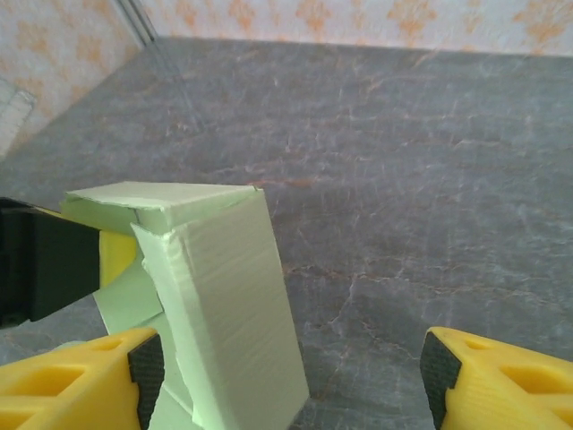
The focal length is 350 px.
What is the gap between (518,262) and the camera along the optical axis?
0.246 m

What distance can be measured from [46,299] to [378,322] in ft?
0.677

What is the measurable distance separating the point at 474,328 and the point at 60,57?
30.67 inches

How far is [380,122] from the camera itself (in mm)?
375

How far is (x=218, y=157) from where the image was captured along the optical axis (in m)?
0.412

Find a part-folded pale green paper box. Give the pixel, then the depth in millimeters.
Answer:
(216, 296), 119 millimeters

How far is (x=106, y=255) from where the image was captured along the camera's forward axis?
210 millimetres

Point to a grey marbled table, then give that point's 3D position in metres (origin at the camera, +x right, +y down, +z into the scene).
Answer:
[430,179], at (0.125, -0.029, 0.311)

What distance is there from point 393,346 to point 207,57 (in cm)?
53.9

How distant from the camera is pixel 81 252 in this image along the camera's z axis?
0.653 feet

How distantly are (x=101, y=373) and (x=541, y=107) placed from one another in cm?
40.0

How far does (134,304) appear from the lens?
23.2 cm

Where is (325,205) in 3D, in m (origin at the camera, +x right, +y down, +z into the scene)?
(0.033, -0.006, 0.325)

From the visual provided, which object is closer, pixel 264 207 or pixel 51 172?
pixel 264 207

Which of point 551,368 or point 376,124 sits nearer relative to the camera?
point 551,368

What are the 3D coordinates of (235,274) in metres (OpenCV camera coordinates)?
(-0.019, 0.022, 0.125)

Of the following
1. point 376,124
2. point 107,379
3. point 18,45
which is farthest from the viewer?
point 18,45

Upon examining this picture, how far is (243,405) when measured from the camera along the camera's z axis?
13.4 centimetres

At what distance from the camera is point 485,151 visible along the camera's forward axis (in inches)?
12.37
